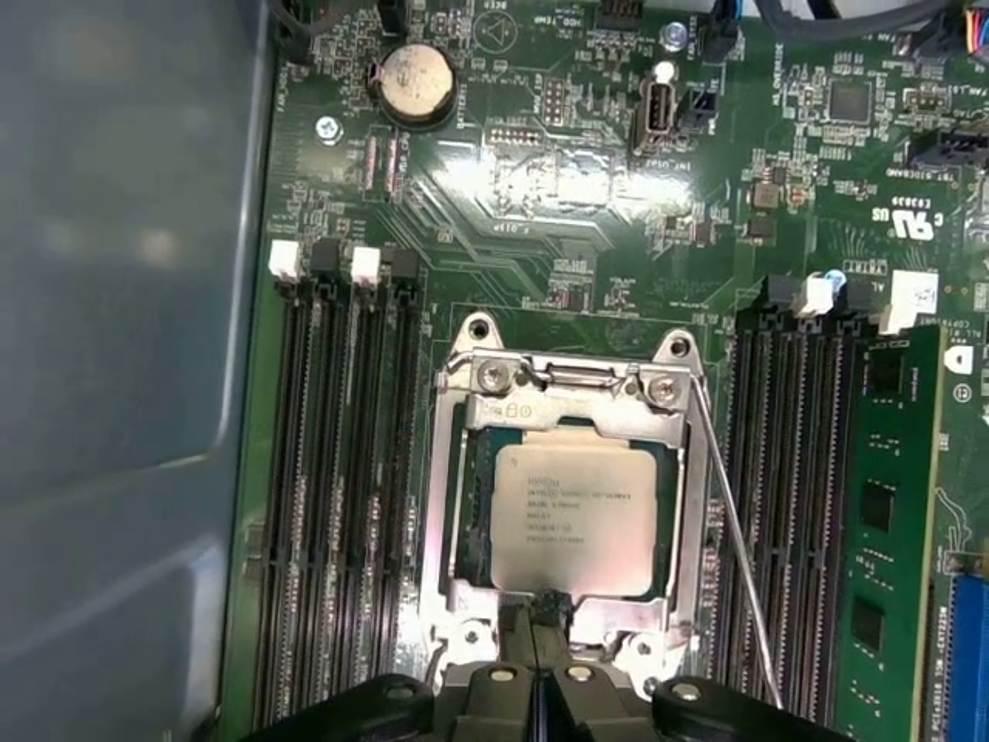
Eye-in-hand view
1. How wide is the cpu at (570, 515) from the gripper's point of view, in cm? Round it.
4 centimetres.
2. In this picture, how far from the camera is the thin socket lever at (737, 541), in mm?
168 millimetres.
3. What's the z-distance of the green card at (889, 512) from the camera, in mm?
150 millimetres.
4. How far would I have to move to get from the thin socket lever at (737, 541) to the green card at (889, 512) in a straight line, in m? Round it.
0.04 metres.
